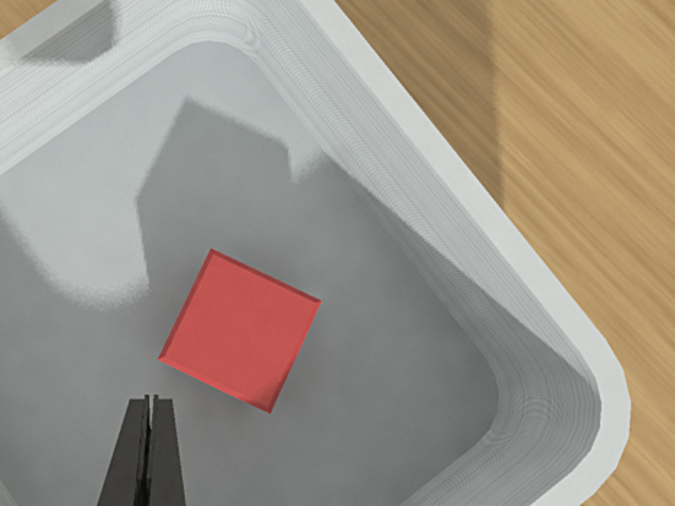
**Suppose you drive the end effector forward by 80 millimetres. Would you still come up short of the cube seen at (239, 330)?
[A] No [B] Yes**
A

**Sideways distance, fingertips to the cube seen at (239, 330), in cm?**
1.8 centimetres to the right.

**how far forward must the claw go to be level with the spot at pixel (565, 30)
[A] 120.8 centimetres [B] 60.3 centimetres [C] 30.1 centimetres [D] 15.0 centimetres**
D

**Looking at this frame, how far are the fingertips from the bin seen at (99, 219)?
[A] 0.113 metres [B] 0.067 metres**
A

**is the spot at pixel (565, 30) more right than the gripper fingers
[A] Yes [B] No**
A

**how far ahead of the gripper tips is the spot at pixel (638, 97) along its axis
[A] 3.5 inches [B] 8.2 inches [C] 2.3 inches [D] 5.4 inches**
D

